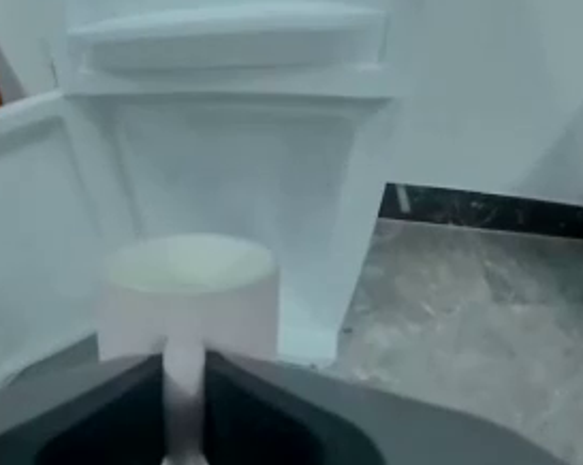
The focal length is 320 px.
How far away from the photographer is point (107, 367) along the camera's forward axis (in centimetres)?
8.7

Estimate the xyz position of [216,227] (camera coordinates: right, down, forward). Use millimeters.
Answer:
(-88, -6, 383)

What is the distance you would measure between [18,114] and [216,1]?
0.679 feet

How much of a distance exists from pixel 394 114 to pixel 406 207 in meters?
0.518

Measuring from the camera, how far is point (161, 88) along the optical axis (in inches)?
8.55

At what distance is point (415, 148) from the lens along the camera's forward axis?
2.127ft

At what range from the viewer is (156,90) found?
0.716 ft

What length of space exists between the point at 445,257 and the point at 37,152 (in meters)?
0.739

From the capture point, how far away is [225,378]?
0.095 m

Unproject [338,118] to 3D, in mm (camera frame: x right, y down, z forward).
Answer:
(43, -96, 275)

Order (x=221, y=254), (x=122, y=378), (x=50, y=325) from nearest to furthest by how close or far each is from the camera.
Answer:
(x=122, y=378) < (x=221, y=254) < (x=50, y=325)

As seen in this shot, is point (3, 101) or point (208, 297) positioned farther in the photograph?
point (3, 101)

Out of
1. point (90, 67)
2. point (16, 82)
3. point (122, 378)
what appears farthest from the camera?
point (16, 82)

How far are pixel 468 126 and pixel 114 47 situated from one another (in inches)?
25.16

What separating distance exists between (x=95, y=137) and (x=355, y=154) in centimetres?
25.8

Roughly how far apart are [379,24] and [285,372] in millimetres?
202

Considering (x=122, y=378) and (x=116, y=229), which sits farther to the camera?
(x=116, y=229)

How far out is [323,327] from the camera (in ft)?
1.561

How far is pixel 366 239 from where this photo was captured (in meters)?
0.358

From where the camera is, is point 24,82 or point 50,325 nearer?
point 50,325

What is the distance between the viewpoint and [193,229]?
388 mm

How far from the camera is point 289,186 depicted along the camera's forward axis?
1.085 ft

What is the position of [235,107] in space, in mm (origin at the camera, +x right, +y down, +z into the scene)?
(-45, -111, 271)
